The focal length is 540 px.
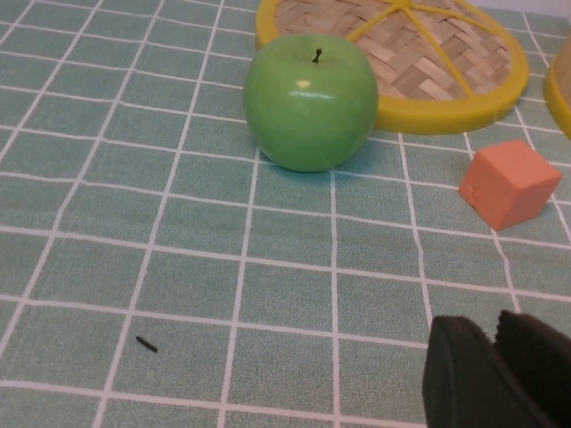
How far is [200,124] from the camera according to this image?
34.9cm

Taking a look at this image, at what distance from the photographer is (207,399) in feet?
0.732

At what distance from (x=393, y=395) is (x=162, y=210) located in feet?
0.497

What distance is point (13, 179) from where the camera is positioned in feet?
0.964

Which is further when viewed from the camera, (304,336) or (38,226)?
(38,226)

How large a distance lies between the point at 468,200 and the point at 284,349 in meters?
0.157

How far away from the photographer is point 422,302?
27.4 centimetres

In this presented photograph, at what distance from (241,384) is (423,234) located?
0.139 m

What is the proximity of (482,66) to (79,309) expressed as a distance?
12.84 inches

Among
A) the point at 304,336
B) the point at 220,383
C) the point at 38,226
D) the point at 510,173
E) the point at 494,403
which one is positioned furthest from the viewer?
the point at 510,173

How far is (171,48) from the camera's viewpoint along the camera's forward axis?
0.408 meters

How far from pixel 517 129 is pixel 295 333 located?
0.806 feet

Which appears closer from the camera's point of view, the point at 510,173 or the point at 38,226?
the point at 38,226

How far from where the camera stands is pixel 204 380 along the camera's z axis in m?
0.229

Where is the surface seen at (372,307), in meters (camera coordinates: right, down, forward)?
(0.043, 0.047, 0.267)

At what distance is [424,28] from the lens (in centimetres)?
40.7

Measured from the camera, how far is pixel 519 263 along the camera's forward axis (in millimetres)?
303

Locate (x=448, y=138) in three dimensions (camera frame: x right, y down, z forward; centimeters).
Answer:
(11.3, -5.3, 37.5)

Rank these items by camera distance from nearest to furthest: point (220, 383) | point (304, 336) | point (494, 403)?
point (494, 403)
point (220, 383)
point (304, 336)

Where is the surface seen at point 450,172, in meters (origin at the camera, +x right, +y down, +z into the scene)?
(0.107, -0.027, 0.350)

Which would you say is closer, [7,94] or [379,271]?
[379,271]

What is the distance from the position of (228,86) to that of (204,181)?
0.328ft

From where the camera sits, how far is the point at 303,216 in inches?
11.99
